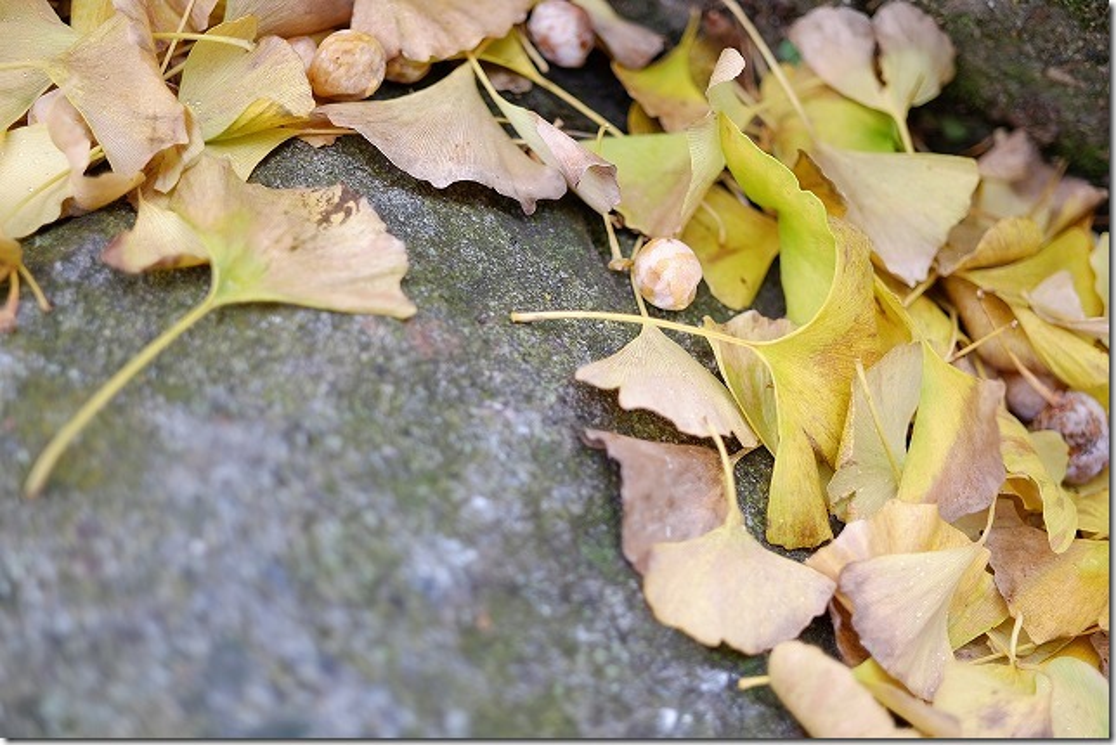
(1) Camera-to-curled dry leaf located at <449, 139> range? [inches] Roughly is fine. Answer in a sentence.
Solution: The depth is 19 inches.
(2) What's the camera's distance to the ginkgo nut located at <668, 272>? [inches] Roughly is fine. Tell me briefly.
Solution: Estimated at 19 inches.
(3) From this vantage point, how far off is the beige round seed located at <347, 66>? [inches] Roughly is fine. Answer in a sentence.
Solution: It's about 19 inches away.
